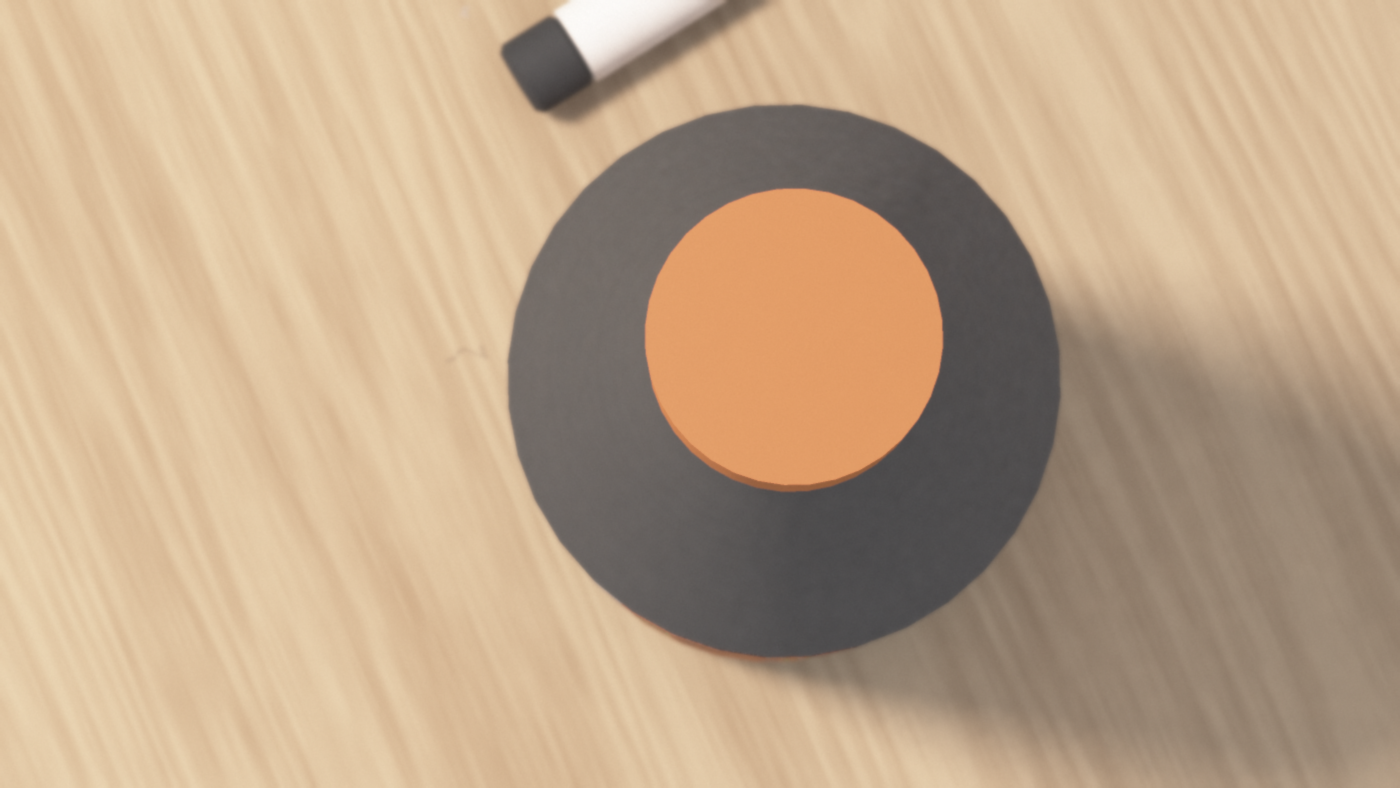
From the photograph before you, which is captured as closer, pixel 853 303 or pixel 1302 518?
pixel 853 303

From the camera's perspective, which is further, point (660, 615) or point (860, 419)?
point (660, 615)

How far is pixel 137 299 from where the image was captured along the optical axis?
0.540m

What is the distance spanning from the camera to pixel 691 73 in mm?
542

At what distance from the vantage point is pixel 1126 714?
0.535 meters

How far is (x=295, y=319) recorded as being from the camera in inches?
21.24

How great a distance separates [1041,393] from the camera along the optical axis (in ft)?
1.365

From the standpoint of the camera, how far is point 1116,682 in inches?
21.06

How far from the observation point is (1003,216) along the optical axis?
42.1 cm

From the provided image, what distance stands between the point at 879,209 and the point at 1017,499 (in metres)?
0.040

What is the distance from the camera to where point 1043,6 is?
54.3 centimetres

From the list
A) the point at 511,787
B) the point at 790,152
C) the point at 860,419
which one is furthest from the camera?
the point at 511,787

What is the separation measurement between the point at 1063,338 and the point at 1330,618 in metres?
0.056

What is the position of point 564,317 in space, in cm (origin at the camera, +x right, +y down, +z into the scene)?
(-1.5, -0.9, 41.0)

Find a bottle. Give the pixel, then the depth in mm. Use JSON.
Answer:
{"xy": [783, 381], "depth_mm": 370}

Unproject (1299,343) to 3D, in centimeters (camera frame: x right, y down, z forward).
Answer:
(8.8, -0.7, 53.9)

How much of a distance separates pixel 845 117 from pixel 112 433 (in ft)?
0.525

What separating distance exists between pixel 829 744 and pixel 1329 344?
9.4 cm
